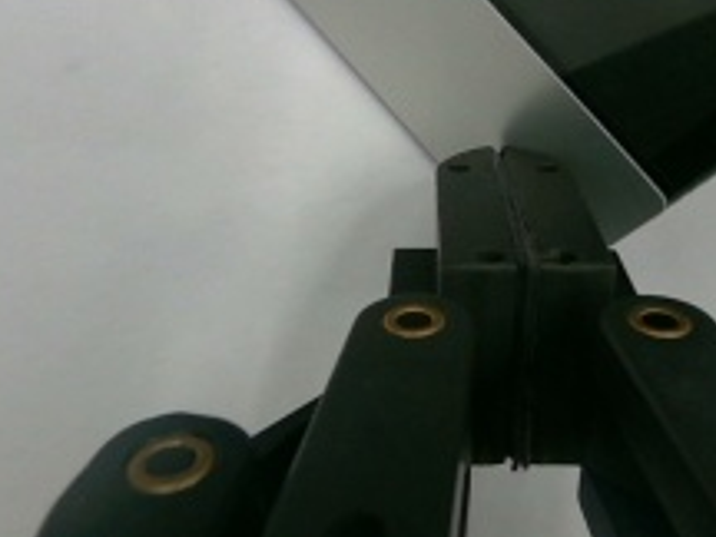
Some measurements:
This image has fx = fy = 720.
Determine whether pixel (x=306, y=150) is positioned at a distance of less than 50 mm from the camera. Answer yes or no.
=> No
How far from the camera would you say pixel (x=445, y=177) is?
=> Close to 94 mm.
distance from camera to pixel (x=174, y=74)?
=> Maybe 110 mm.
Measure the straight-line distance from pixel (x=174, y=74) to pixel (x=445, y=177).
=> Roughly 45 mm in a straight line.
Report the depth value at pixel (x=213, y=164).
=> Somewhere near 107 mm.
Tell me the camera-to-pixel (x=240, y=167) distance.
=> Approximately 108 mm.
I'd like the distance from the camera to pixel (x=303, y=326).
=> Approximately 104 mm.
